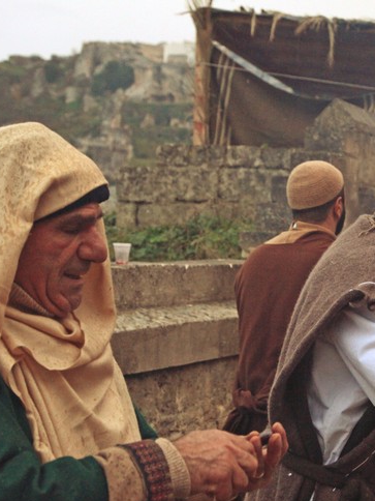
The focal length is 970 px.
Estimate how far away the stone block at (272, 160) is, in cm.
981.2
